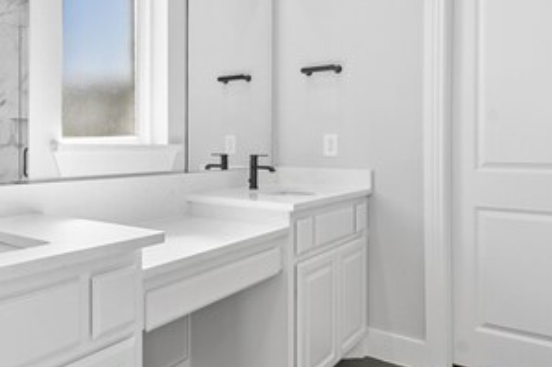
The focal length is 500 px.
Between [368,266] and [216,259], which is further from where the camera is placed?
[368,266]

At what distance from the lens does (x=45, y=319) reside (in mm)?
913

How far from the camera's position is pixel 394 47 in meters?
2.59

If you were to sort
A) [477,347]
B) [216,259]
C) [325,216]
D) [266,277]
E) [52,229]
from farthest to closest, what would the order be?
1. [477,347]
2. [325,216]
3. [266,277]
4. [216,259]
5. [52,229]

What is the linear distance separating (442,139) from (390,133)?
234 millimetres

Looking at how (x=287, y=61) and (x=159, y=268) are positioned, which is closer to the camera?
(x=159, y=268)

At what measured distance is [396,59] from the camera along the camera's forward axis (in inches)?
102

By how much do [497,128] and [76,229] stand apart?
6.64 feet

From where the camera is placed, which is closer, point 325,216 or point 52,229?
point 52,229

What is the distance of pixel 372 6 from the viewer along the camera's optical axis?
104 inches

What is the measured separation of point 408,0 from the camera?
255cm

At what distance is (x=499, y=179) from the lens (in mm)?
2533

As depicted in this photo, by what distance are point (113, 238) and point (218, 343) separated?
1.16 meters

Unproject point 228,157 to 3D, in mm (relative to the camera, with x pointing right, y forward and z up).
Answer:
(-256, 2479, 133)

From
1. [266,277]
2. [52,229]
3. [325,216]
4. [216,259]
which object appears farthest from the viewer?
[325,216]

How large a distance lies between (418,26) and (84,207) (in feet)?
5.95

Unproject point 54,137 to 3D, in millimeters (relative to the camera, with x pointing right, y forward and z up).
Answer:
(-749, 1557, 155)

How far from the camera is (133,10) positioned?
6.50 feet

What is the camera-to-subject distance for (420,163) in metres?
2.58

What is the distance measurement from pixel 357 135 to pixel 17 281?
6.88 ft

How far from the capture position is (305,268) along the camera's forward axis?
202 centimetres

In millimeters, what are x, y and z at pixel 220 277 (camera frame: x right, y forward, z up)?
(-184, 1558, -289)

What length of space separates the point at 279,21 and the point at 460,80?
1000 mm
